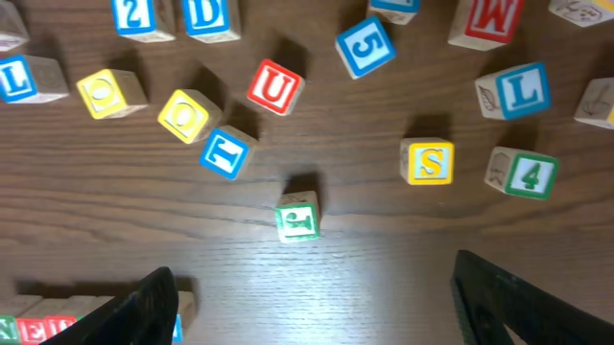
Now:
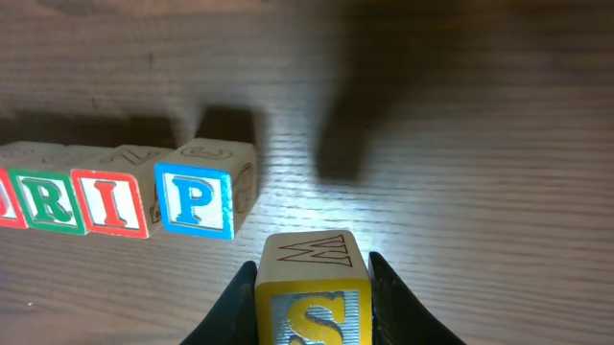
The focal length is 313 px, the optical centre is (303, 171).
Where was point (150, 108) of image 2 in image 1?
[143, 278]
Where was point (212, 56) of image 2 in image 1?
[171, 256]
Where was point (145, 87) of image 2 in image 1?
[141, 269]
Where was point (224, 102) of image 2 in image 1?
[178, 274]
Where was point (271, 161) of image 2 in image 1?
[201, 298]
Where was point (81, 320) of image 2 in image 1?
out of view
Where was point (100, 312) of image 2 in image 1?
out of view
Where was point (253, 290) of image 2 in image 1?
on the gripper
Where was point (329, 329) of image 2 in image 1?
out of view
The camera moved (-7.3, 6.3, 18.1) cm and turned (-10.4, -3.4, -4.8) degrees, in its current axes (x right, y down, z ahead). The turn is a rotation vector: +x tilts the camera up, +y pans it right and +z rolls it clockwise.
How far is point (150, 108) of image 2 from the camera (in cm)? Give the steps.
In image 1: (143, 278)
Lens distortion: small
Without the rotation = (143, 278) rotated by (10.4, 3.4, 4.8) degrees = (166, 204)
Parallax in y = 204 - 108 = 96 px
Pixels from centre = 204 - 171 = 33 px
Depth = (focal length * move down - pixels from centre * move ahead) / parallax = (313 * 6.3 - 33 * 18.1) / 96 = (1971.9 - 597.3) / 96 = 1374.6 / 96 = 14.3 cm
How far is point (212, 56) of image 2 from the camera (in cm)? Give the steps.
In image 1: (171, 256)
Lens distortion: small
Without the rotation = (171, 256) rotated by (10.4, 3.4, 4.8) degrees = (192, 186)
Parallax in y = 186 - 56 = 130 px
Pixels from centre = 186 - 171 = 15 px
Depth = (focal length * move down - pixels from centre * move ahead) / parallax = (313 * 6.3 - 15 * 18.1) / 130 = (1971.9 - 271.5) / 130 = 1700.4 / 130 = 13.1 cm
